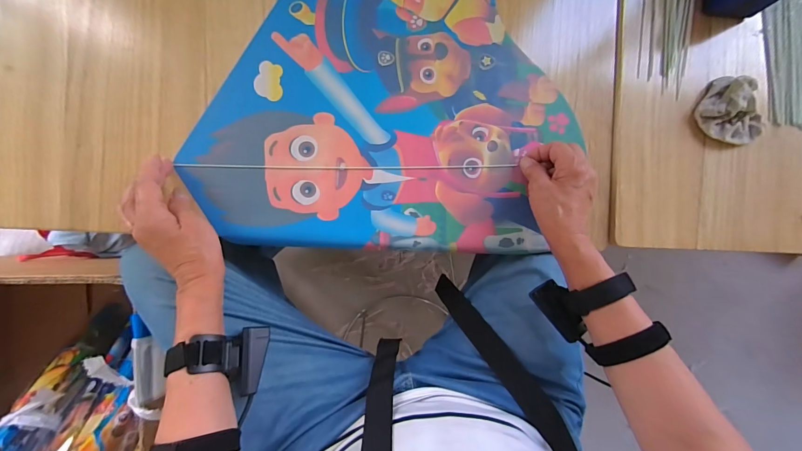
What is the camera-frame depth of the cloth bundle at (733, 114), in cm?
44.5
